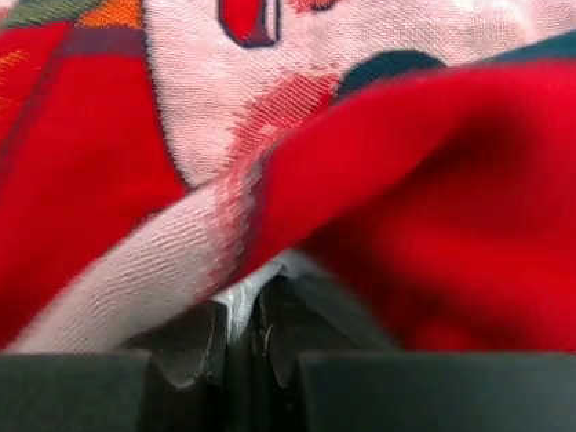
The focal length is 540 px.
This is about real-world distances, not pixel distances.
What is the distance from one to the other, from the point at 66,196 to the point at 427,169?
0.087 meters

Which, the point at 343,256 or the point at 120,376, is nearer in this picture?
the point at 120,376

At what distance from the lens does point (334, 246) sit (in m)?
0.124

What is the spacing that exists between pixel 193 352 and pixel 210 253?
0.030 metres

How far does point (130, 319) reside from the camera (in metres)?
0.104

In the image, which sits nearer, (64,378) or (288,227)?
(64,378)

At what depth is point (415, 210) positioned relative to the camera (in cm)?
12.3

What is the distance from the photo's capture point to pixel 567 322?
11.6 centimetres

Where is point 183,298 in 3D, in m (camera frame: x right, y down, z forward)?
(-0.020, 0.016, 0.103)

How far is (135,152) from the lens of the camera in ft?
0.441

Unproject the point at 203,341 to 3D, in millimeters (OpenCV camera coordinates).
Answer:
(-13, 19, 85)

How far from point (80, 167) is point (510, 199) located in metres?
0.102

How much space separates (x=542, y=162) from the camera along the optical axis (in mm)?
121

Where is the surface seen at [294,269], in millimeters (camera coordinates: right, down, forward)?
(1, 12, 125)

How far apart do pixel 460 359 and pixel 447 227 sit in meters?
0.090

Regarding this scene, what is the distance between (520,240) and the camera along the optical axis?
0.397ft

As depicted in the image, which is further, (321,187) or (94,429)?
(321,187)

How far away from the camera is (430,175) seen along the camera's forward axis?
0.124 metres

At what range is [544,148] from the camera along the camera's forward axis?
12.1 cm

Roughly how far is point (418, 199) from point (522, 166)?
23 mm

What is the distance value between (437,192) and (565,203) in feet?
0.089
